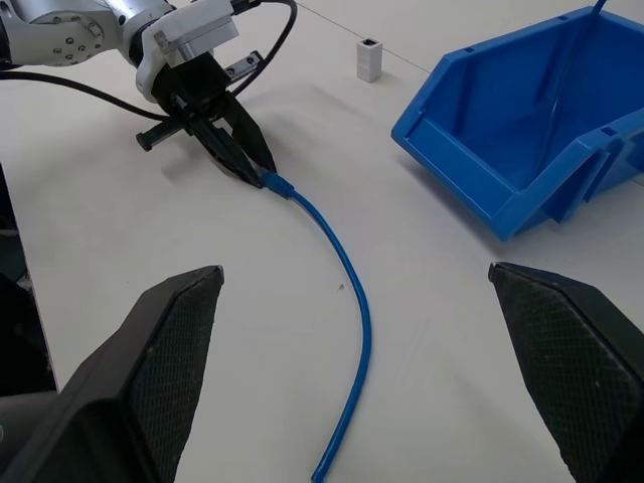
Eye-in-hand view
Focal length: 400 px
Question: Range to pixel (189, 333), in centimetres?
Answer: I'd say 7.9 centimetres.

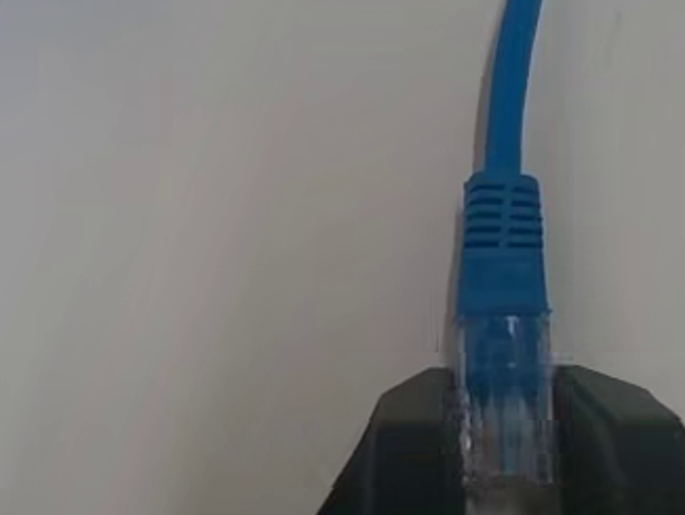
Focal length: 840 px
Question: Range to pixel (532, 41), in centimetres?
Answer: I'd say 12.5 centimetres.

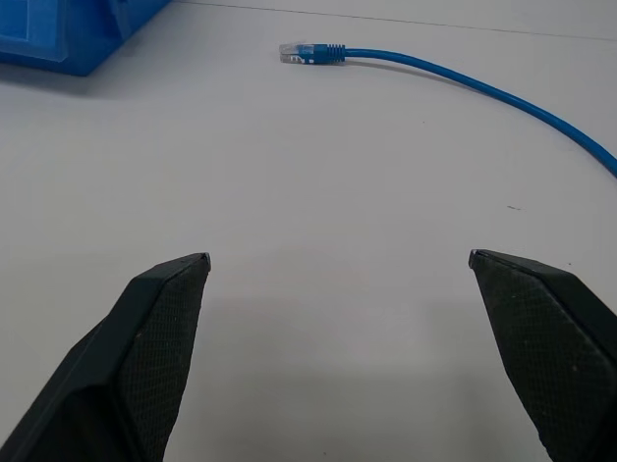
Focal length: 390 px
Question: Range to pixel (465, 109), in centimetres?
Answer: I'd say 22.0 centimetres.

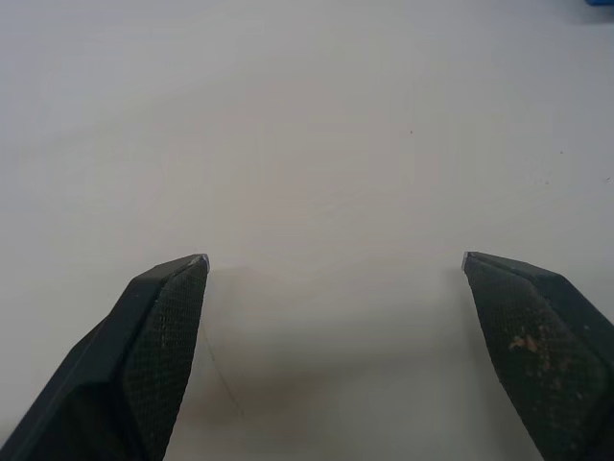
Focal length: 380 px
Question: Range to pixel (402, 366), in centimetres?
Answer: I'd say 9.3 centimetres.

